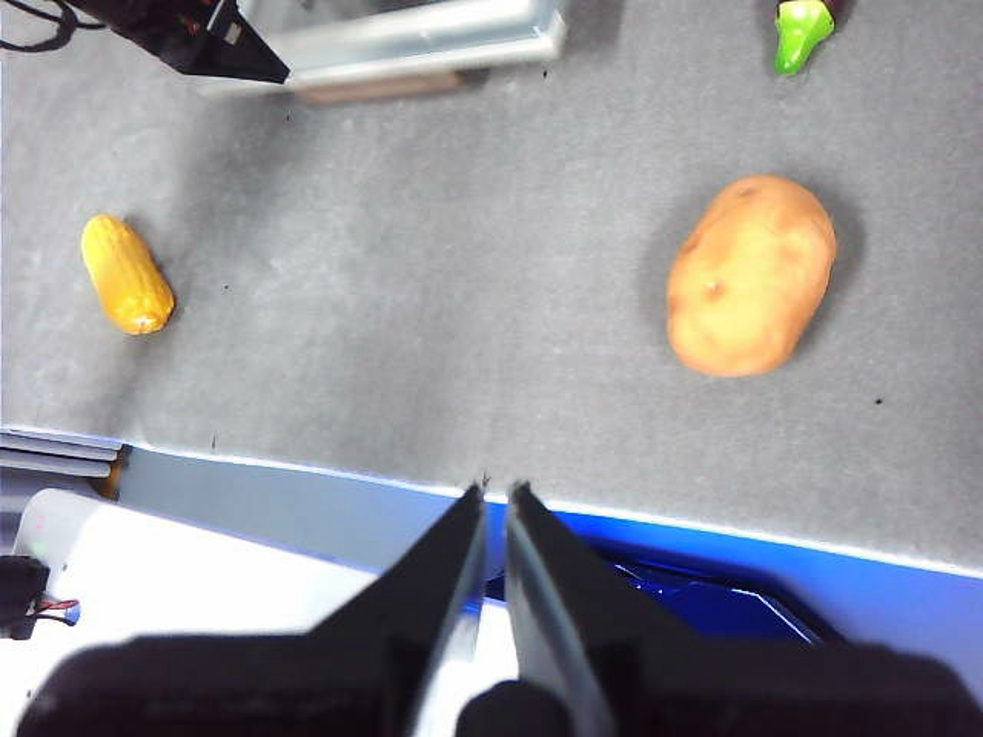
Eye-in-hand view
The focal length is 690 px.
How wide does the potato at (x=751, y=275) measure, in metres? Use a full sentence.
Side to side, the width of the potato at (x=751, y=275) is about 0.062 m.
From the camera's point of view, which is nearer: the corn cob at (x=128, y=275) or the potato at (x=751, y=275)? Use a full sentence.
Of the two, the corn cob at (x=128, y=275) and the potato at (x=751, y=275), the one nearest the camera is the potato.
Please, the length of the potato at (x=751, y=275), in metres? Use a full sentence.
Lengthwise, the potato at (x=751, y=275) comes in at around 0.091 m.
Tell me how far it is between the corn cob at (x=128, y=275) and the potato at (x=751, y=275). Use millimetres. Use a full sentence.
Measured in 3D, the distance from the corn cob at (x=128, y=275) to the potato at (x=751, y=275) is 452 mm.
